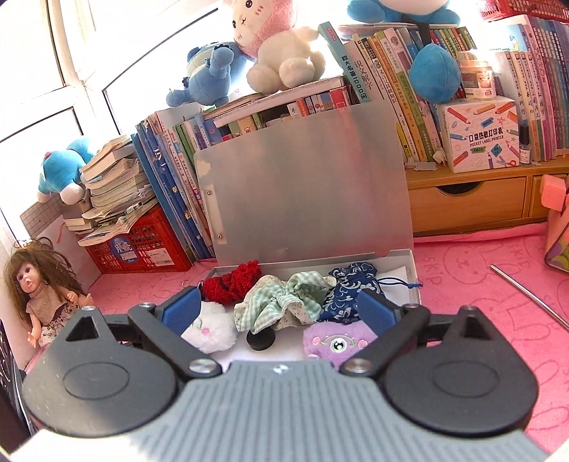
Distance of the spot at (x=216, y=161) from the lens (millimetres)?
Close to 406 millimetres.
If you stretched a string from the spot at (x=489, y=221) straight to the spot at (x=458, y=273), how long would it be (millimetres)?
They're about 113 millimetres apart.
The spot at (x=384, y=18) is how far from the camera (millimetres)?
The camera is 279 millimetres from the spot at (x=384, y=18).
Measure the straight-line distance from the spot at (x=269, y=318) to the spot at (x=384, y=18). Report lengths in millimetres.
approx 435 millimetres
